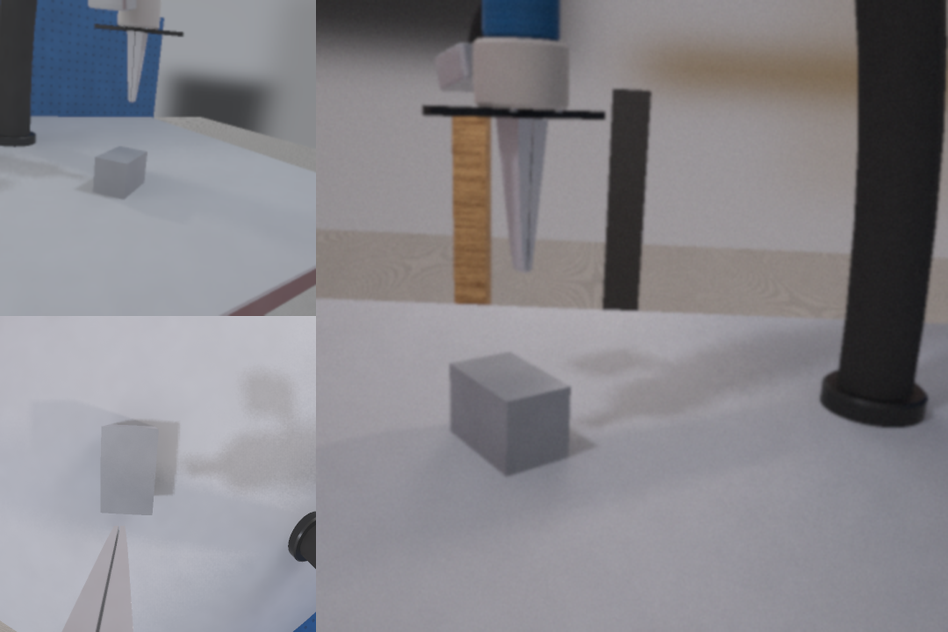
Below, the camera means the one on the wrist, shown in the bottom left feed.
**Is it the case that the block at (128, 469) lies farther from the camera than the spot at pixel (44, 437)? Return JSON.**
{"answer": false}

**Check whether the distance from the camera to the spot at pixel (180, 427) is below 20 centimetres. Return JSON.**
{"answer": false}

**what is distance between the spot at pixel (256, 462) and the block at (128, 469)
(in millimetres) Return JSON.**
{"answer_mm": 171}

